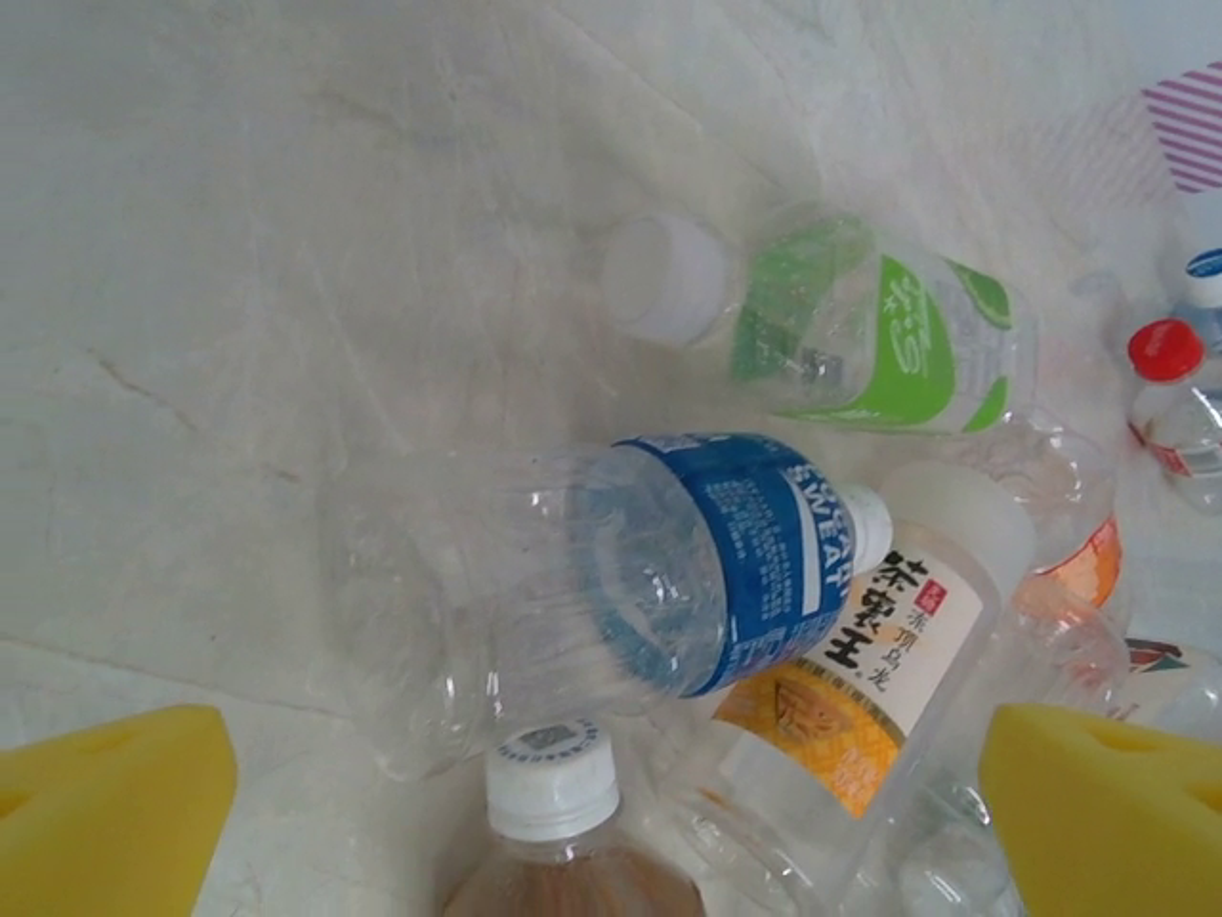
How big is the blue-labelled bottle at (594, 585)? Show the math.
Physical span ≈ 16.0 cm
Edges: (336, 627), (890, 537)
Span in pixels = √((890 - 336)² + (627 - 537)²) = 561 px
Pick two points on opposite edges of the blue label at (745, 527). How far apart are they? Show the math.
Physical span ≈ 5.9 cm
Edges: (719, 433), (783, 659)
Span in pixels = √((783 - 719)² + (659 - 433)²) = 235 px
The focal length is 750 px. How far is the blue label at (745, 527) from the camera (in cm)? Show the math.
Depth = focal length · physical span / span in pixels = 750 · 5.9 / 235 = 18.8 cm
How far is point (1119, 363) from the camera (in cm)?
43.7
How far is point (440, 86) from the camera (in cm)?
19.1
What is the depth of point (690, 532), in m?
0.168
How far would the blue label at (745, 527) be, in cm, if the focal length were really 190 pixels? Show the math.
Depth = focal length · physical span / span in pixels = 190 · 5.9 / 235 = 4.8 cm
